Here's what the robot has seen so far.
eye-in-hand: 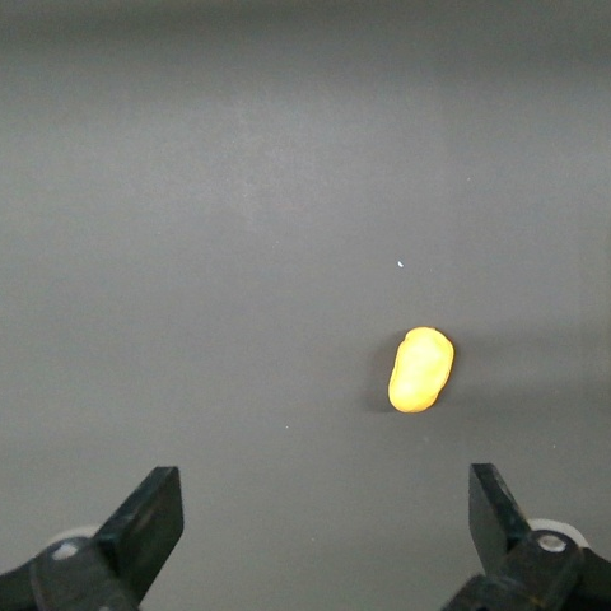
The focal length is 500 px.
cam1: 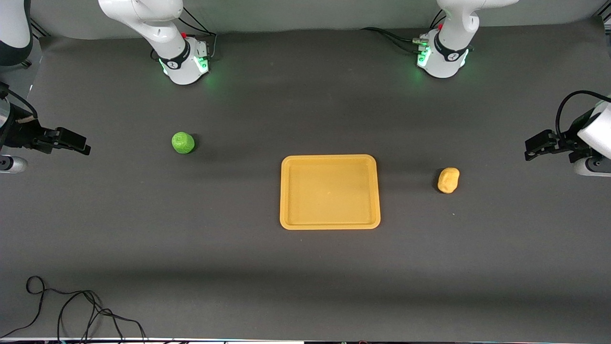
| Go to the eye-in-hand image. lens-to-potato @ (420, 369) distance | 49.9 centimeters |
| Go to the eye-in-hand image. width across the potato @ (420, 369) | 5.8 centimeters |
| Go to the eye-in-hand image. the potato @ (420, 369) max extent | 9.1 centimeters |
